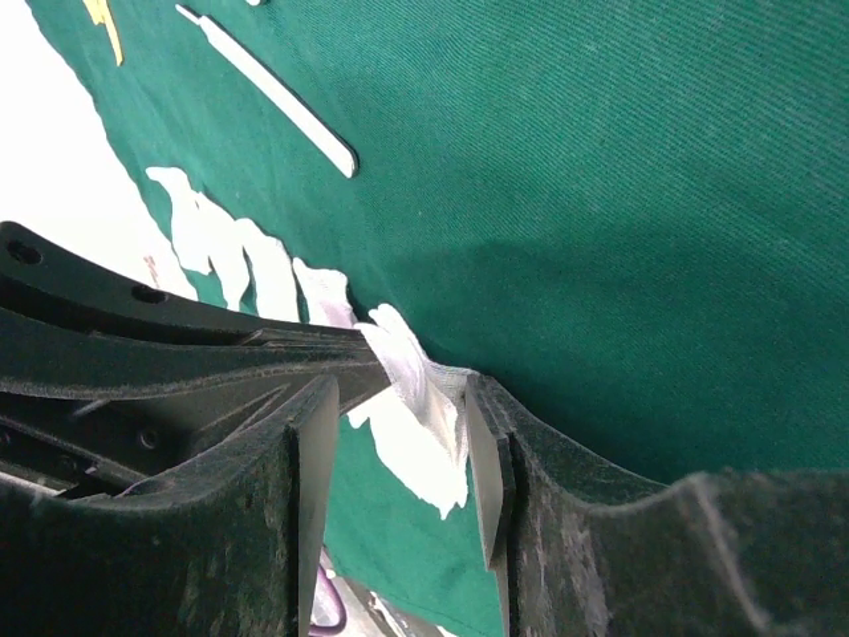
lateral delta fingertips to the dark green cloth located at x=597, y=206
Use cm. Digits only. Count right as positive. +3.7
